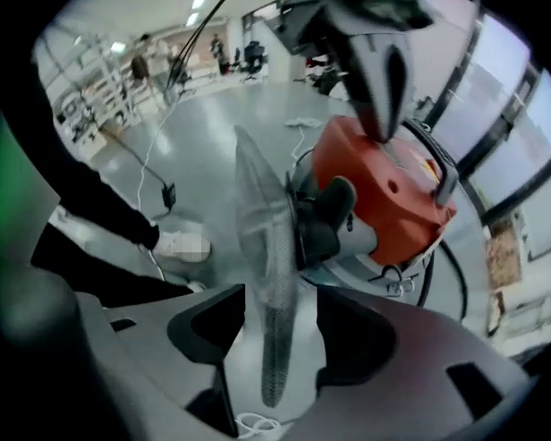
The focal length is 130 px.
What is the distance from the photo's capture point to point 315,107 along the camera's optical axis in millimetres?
1137

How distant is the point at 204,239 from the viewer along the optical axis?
1.678 ft

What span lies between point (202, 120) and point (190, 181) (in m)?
0.80

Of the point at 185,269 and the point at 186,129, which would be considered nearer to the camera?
the point at 185,269

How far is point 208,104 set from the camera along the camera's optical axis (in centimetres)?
119.1

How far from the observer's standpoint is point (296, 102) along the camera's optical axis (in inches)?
46.74

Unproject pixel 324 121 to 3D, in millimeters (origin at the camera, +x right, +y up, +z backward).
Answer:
(426, 881, -1000)

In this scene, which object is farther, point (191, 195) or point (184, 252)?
point (191, 195)

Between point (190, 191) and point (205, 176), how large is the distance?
116mm

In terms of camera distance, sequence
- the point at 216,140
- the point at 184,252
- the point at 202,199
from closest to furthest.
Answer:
the point at 184,252 < the point at 202,199 < the point at 216,140

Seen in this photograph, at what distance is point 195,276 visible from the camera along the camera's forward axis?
1.576ft

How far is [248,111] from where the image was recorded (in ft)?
3.43

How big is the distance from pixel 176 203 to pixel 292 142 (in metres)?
0.79

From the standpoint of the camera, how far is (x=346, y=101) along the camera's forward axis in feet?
4.70

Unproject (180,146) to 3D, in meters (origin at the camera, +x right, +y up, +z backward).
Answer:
(-0.716, 0.554, -0.825)

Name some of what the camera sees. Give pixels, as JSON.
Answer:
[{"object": "black socket", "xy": [326, 216]}]

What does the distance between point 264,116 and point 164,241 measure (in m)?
1.17

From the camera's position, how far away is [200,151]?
785 millimetres
